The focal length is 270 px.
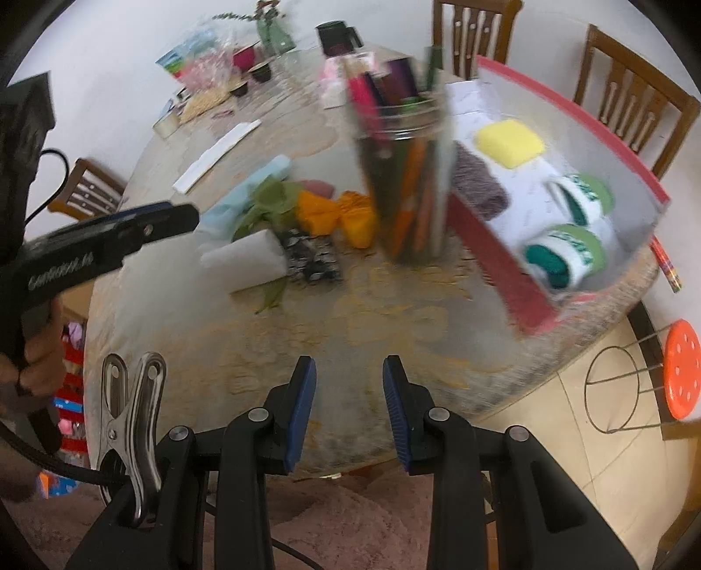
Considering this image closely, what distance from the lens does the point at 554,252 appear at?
146mm

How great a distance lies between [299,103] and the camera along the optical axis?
1.321 ft

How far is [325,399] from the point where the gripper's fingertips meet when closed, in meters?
0.07

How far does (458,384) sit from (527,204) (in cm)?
17.6

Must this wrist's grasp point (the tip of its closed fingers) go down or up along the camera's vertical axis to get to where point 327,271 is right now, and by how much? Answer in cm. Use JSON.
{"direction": "up", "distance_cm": 5.4}

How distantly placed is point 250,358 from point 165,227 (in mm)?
132

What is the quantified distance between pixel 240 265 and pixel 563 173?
1.129 ft

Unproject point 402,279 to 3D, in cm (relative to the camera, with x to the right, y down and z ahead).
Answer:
(4.1, -1.1, 21.1)

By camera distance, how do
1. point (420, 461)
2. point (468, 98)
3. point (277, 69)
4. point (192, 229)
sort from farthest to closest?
point (277, 69)
point (468, 98)
point (192, 229)
point (420, 461)

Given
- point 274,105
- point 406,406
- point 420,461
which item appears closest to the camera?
point 420,461

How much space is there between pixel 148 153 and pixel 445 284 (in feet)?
3.02

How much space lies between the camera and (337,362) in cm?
19.7

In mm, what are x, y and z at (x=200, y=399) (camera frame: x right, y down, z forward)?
(-141, 98, 210)

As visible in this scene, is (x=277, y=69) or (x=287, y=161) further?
(x=277, y=69)

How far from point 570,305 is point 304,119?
16.88 inches

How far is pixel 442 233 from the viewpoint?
0.623 feet

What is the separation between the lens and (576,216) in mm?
173

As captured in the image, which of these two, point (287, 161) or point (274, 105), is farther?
point (274, 105)

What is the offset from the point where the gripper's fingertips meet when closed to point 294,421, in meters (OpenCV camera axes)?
(-0.019, 0.004, -0.052)

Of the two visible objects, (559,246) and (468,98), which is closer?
(559,246)

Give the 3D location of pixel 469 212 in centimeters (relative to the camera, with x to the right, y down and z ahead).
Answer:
(8.1, -5.6, 16.8)

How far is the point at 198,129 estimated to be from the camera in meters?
0.51

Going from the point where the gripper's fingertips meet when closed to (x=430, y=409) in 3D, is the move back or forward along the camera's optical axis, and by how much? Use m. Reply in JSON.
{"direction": "back", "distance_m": 0.048}

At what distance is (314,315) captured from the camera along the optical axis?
217 mm

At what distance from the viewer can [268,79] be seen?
0.54 m

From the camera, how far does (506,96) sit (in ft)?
0.70

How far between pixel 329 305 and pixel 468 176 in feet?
0.49
